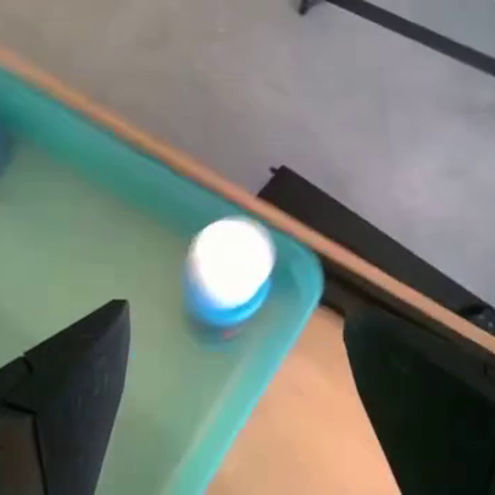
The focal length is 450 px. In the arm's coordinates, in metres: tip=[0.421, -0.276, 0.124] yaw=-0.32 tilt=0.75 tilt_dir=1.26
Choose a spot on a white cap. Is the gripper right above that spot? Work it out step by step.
White cap: at (230, 272)
Going straight down, the gripper lands at: (220, 376)
Error right in the picture ≈ 0.000 m
Error up in the picture ≈ 0.025 m
Picture right, in the arm's axes = (cos(yaw), sin(yaw)) = (cos(-0.32), sin(-0.32)) = (0.949, -0.315)
Picture up, in the arm's axes = (-sin(yaw), cos(yaw)) = (0.315, 0.949)
Move = error right · picture right + error up · picture up = 0.000 · (0.949, -0.315) + 0.025 · (0.315, 0.949) = (0.008, 0.024) m
Goal = tip + move = (0.421, -0.276) + (0.008, 0.024) = (0.429, -0.252) m
Distance to move = √(0.008² + 0.024²) = 0.025 m
Lined up (within 0.02 m)? 0.025 ≥ 0.02, so no
